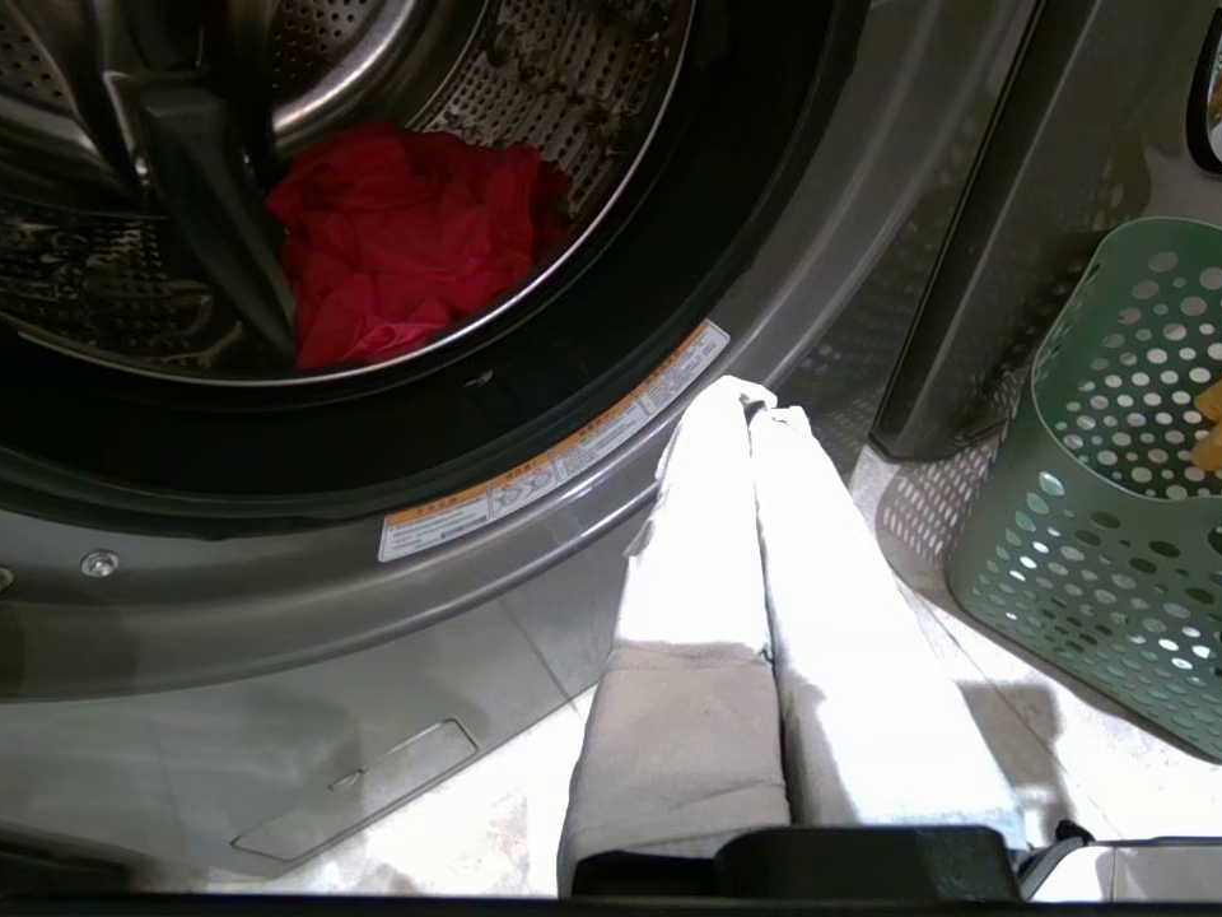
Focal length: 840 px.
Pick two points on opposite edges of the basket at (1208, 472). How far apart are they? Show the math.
True size: about 44.8 cm
Edges: (1198, 222), (1221, 762)
Size in the image = sqrt((1221 - 1198)^2 + (762 - 222)^2) = 540 px
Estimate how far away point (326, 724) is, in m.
0.511
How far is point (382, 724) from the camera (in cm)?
55.4
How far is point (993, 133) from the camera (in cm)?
55.9
